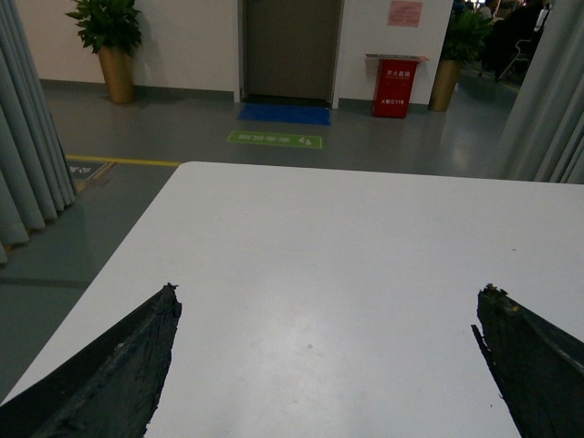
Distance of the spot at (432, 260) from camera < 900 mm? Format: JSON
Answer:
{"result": true}
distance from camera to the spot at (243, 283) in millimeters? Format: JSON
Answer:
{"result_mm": 424}
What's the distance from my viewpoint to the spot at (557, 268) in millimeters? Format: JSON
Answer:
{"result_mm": 483}
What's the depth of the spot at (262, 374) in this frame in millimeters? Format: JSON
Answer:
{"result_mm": 314}
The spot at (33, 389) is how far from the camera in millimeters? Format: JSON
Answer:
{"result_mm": 64}
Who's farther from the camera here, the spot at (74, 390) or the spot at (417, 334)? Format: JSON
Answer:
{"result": "spot at (417, 334)"}
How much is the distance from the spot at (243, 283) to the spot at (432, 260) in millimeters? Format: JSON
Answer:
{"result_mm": 253}
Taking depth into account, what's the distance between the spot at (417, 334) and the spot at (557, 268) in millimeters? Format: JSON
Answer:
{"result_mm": 264}
